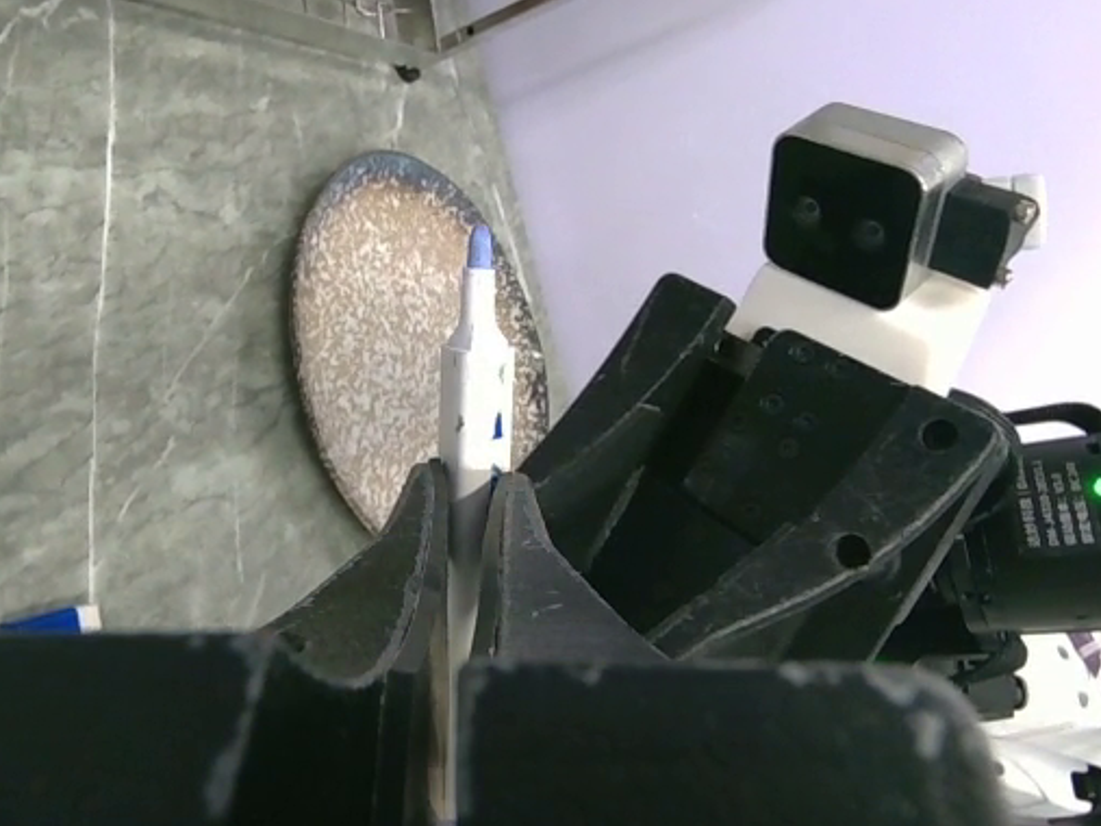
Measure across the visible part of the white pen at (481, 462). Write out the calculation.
Physical size ≈ 1.1 cm
Edge pixels: (444, 461), (509, 463)
Size in pixels = √((509 − 444)² + (463 − 461)²) = 65 px
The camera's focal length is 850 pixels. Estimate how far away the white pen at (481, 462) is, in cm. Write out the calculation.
Depth = focal length × physical size ÷ size in pixels = 850 × 1.1 ÷ 65 = 14.4 cm
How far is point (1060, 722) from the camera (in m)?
0.34
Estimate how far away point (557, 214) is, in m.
0.78
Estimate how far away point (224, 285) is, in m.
0.42
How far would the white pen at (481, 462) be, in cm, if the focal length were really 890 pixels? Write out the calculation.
Depth = focal length × physical size ÷ size in pixels = 890 × 1.1 ÷ 65 = 15.1 cm
